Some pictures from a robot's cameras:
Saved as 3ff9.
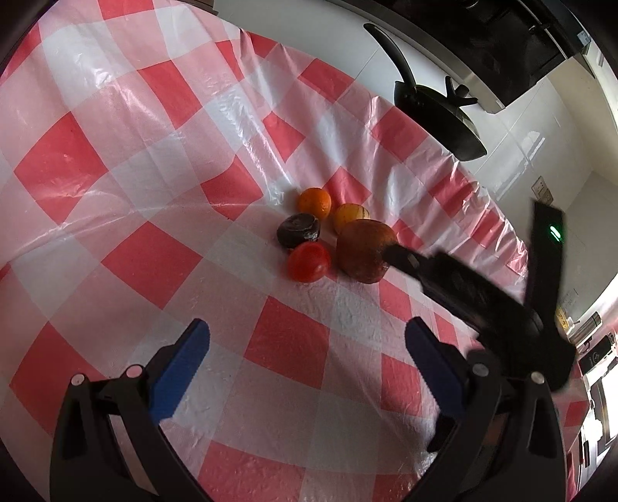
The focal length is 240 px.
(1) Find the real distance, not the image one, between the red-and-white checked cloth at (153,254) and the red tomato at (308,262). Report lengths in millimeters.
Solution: 118 millimeters
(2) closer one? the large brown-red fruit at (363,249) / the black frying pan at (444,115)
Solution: the large brown-red fruit
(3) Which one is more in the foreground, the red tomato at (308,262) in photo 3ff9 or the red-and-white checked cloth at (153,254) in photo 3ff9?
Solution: the red-and-white checked cloth
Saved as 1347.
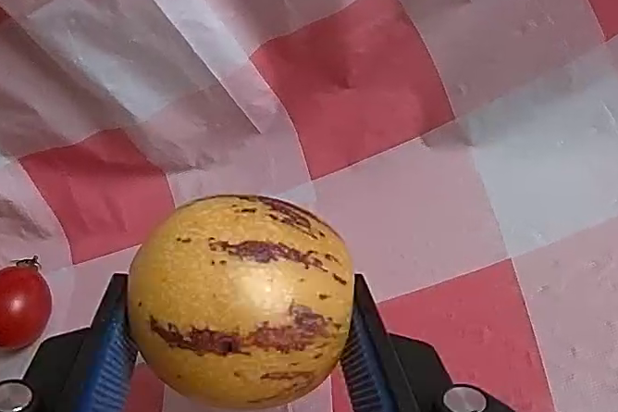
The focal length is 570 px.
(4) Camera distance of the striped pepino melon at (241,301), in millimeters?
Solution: 92 millimeters
